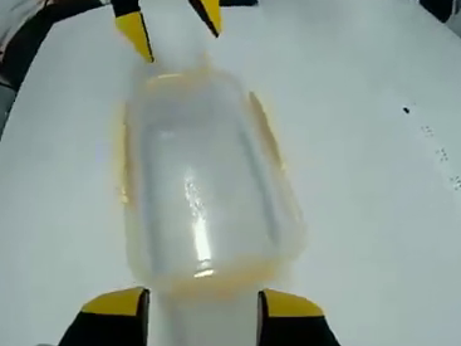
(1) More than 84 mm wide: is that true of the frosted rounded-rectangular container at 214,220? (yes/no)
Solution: Yes.
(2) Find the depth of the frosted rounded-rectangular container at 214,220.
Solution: 23.2 cm, roughly.
